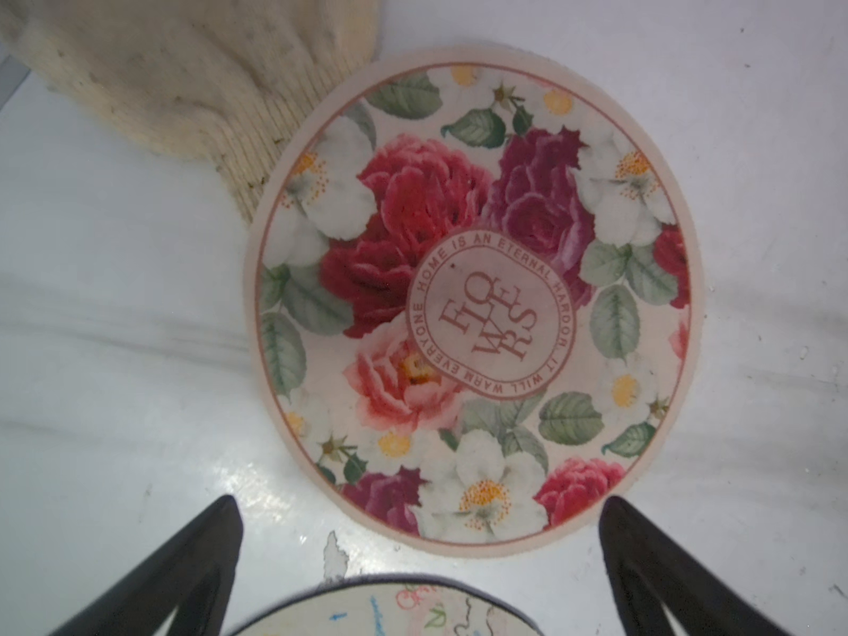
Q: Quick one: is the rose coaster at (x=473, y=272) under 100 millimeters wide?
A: no
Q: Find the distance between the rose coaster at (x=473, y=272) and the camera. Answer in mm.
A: roughly 130 millimeters
